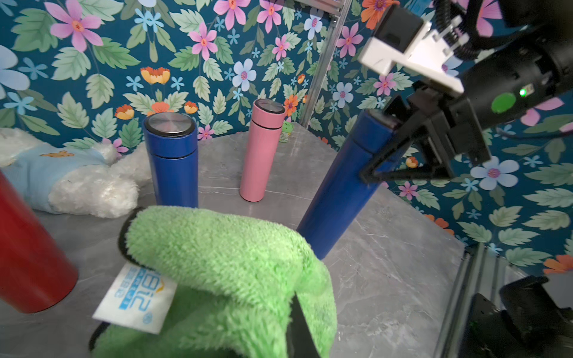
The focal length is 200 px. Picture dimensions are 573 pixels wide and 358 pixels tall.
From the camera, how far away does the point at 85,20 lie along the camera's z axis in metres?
0.362

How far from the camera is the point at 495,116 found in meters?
0.178

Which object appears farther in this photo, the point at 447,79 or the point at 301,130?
the point at 301,130

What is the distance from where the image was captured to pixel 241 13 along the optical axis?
52.4 centimetres

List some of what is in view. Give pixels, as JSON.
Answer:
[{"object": "fluffy green cloth", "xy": [223, 248]}]

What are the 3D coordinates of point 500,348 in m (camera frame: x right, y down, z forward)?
(0.377, 0.266, 0.338)

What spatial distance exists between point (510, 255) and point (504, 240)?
1.63 inches

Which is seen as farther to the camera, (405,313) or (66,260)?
(405,313)

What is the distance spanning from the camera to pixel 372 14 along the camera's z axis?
63.5 centimetres

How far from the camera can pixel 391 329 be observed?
1.181 feet

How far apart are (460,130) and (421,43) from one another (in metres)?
0.082

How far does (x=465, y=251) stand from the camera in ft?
1.820

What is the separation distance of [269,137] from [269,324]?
360mm

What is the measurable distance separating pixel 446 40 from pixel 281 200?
413 mm

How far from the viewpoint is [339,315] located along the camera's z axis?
35.6 centimetres

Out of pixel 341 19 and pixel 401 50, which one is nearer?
pixel 401 50

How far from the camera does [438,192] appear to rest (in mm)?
616

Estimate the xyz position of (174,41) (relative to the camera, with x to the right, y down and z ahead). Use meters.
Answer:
(-0.238, -0.301, 0.465)
